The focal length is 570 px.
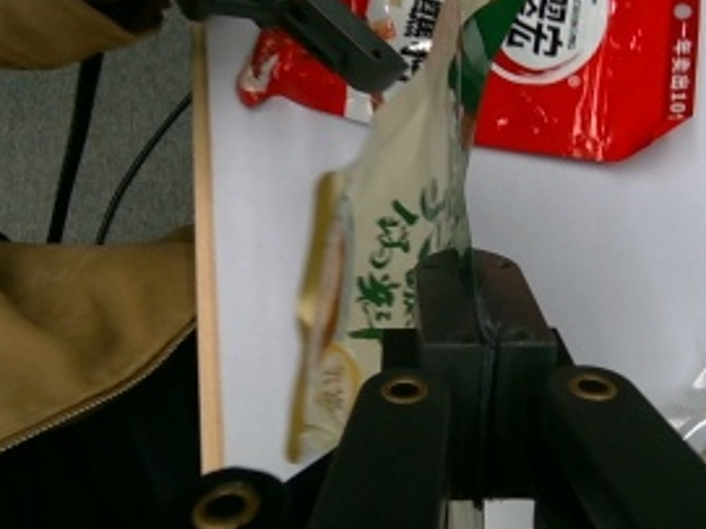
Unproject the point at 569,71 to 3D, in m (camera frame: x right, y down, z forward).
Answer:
(0.104, -0.093, 0.260)

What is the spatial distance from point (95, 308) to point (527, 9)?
27.9 centimetres

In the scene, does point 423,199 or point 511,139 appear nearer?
point 423,199

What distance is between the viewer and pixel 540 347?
77 millimetres

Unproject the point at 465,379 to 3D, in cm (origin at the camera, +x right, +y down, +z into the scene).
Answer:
(1.6, 1.6, 7.8)

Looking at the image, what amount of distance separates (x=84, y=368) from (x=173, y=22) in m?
1.046

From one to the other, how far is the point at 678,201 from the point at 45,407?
302mm

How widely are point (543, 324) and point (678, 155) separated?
0.211 metres

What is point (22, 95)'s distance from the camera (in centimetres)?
117.9

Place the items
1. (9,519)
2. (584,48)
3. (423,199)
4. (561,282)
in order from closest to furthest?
(423,199)
(561,282)
(584,48)
(9,519)

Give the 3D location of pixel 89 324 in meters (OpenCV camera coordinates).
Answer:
(-0.138, 0.032, 0.317)

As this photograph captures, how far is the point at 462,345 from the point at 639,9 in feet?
0.841

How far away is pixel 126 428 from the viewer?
32.1 centimetres

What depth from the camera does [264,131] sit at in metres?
0.283

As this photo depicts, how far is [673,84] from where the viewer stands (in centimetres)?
24.1

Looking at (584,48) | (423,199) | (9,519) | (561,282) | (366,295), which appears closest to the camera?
(423,199)

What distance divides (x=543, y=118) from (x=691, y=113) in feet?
0.211

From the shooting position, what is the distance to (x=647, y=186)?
0.242 m

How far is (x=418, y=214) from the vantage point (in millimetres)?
128

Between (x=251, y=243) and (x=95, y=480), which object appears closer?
(x=251, y=243)

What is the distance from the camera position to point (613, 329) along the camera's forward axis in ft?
0.746

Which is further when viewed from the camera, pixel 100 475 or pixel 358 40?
pixel 100 475

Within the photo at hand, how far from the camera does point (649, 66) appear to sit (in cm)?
24.8
